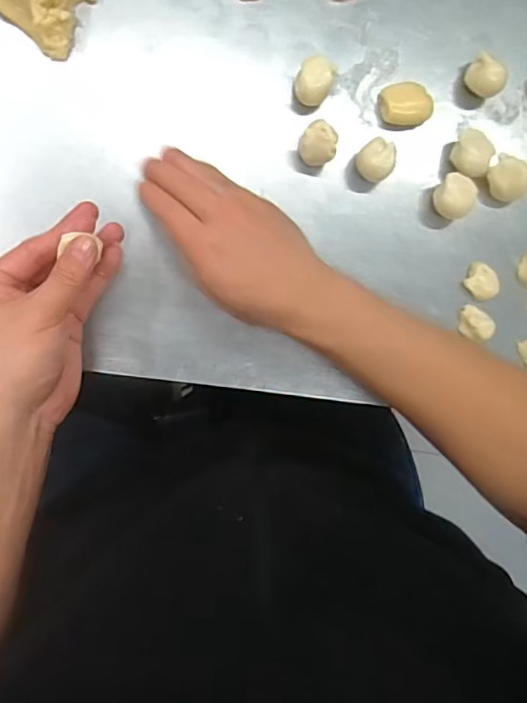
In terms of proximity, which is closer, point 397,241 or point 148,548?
point 148,548

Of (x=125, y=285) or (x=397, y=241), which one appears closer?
(x=125, y=285)

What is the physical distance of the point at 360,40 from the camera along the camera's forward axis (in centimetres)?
47.0

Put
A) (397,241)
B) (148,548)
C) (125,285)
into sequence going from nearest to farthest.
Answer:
(148,548)
(125,285)
(397,241)

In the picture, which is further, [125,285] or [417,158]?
[417,158]

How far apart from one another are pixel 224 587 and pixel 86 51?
1.378ft

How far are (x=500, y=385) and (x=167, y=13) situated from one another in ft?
1.29

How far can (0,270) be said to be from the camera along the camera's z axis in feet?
1.13

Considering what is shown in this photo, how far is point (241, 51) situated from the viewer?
0.45 m

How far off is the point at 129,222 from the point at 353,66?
24.1 cm

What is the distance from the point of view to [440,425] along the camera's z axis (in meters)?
0.39

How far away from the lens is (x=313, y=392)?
0.45 meters

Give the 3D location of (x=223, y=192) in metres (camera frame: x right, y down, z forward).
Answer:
(-0.030, -0.119, 0.399)

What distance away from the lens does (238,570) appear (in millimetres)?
344

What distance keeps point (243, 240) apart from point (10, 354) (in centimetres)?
17.2

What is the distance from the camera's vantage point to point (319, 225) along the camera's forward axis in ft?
1.48

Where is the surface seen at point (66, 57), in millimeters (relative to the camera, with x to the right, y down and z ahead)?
(-165, -247, 424)

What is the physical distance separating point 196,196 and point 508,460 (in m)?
0.28

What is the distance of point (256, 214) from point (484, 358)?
0.602 feet

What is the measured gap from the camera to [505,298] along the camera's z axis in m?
0.50

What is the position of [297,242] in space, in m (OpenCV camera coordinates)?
(0.024, -0.080, 0.395)

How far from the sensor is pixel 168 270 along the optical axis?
0.43 metres

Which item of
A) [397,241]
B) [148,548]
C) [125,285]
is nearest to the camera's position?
[148,548]
